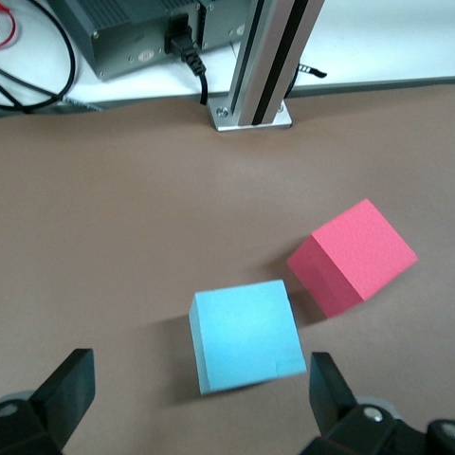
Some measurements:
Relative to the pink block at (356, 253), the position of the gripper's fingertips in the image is lower.
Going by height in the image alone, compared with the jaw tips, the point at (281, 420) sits lower.
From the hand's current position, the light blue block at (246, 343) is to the right.
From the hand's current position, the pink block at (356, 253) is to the right.
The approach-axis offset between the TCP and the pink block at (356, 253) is 104 millimeters.
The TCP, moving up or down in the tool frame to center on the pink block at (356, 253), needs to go 37 millimeters up.
